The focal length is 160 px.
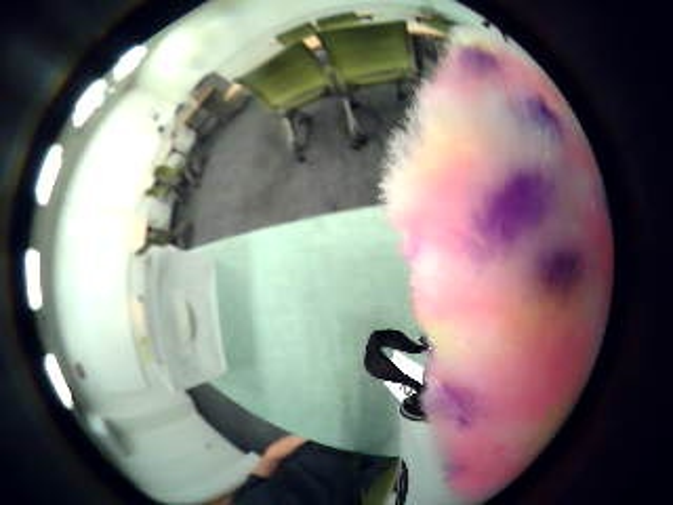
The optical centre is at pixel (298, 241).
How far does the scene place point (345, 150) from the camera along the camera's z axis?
3.273ft

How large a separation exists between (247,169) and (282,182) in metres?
0.529

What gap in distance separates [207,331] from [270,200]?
1.038 m

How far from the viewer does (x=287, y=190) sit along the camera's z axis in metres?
1.163

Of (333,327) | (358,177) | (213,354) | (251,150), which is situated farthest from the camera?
(251,150)

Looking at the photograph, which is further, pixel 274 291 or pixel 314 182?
pixel 314 182

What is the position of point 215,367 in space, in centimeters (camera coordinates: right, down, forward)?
(-20.9, 31.5, 31.2)

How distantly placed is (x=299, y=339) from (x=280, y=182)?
3.796 ft

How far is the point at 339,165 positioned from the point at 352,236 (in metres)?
0.923

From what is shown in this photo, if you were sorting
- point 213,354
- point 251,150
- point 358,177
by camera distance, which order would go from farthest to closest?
point 251,150, point 358,177, point 213,354

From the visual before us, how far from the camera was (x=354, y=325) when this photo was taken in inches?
8.64

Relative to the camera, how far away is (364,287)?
225 mm

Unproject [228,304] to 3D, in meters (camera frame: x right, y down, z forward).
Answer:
(-0.167, 0.147, 0.350)

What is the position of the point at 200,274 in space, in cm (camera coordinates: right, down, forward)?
(-23.7, 7.9, 35.1)

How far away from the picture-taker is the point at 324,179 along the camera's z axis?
1.033 metres

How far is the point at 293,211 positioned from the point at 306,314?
0.903 m

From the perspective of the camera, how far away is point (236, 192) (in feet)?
4.760

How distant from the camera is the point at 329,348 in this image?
0.228m

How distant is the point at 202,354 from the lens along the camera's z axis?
299 mm

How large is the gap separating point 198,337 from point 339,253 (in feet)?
1.201

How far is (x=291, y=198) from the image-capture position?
112.9cm

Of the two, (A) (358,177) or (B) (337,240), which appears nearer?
(B) (337,240)

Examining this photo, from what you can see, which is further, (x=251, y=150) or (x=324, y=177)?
(x=251, y=150)
